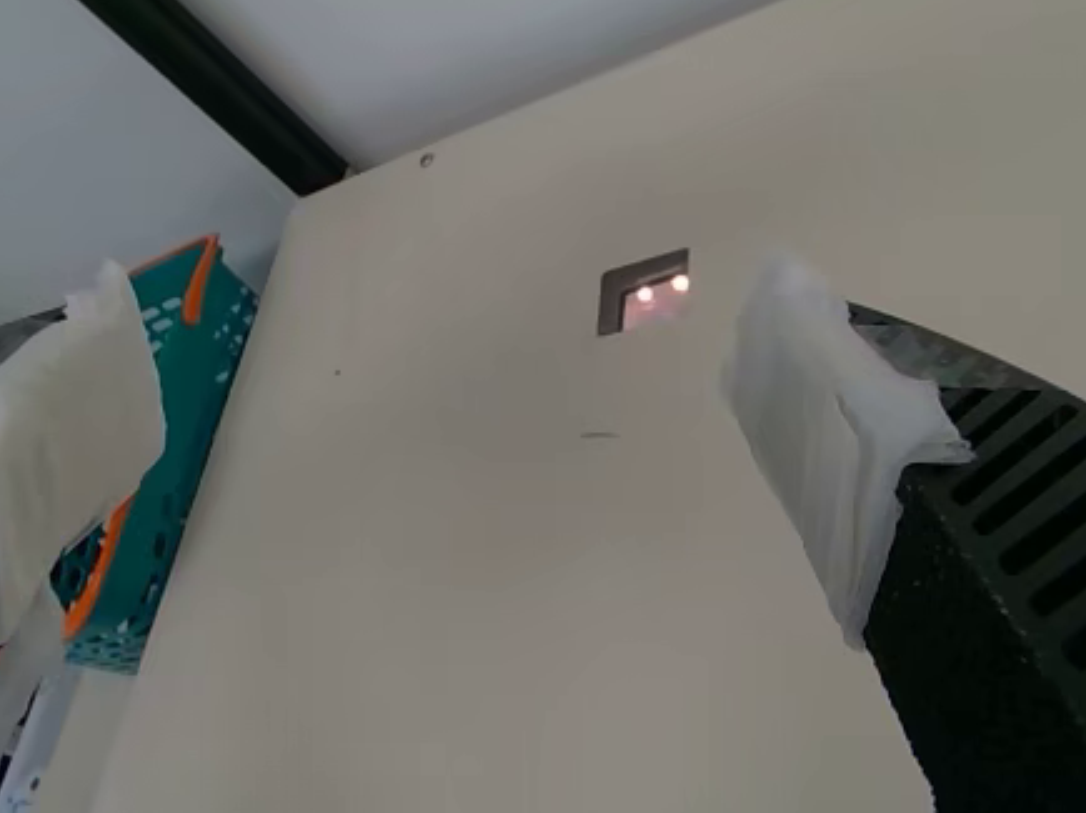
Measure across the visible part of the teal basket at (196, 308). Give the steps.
Real span ≈ 36.9 cm
Edges: (94, 665), (209, 238)
Span in pixels = sqrt((209 - 94)^2 + (665 - 238)^2) = 442 px
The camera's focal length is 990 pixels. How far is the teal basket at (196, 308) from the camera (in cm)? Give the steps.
Distance from the camera = focal length * real span / span in pixels = 990 * 36.9 / 442 = 82.6 cm
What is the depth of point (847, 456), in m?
0.09
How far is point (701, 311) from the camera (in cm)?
57.2
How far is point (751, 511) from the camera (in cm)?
48.7
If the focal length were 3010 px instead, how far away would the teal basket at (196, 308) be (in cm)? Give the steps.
Distance from the camera = focal length * real span / span in pixels = 3010 * 36.9 / 442 = 251.3 cm
